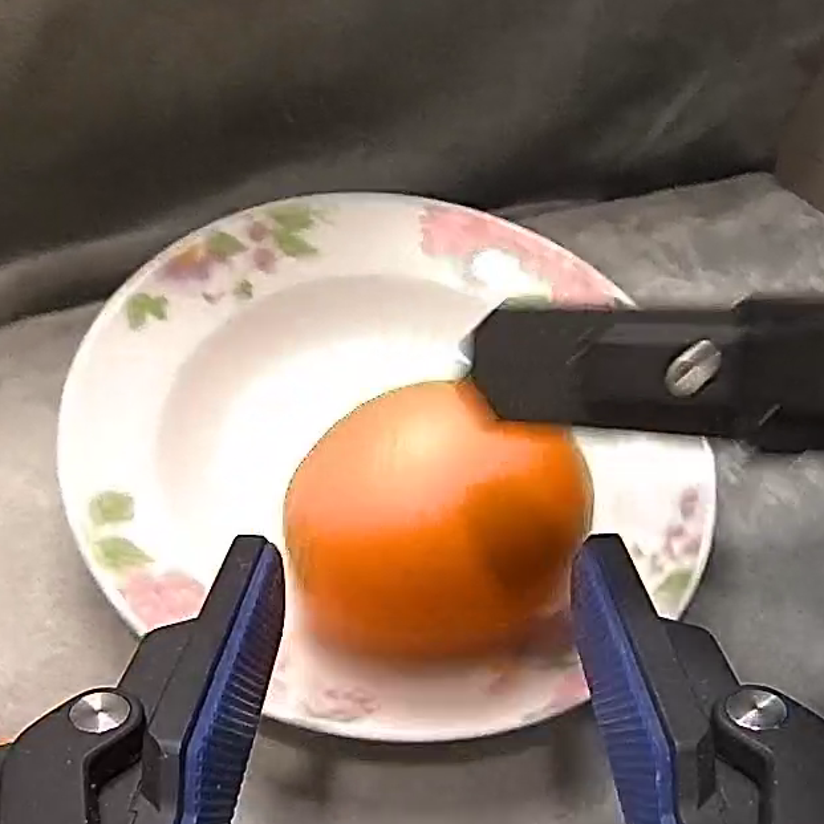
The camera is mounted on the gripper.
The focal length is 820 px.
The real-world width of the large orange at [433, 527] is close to 6.4 cm.
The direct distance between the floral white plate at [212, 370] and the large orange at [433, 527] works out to 11.6 cm.
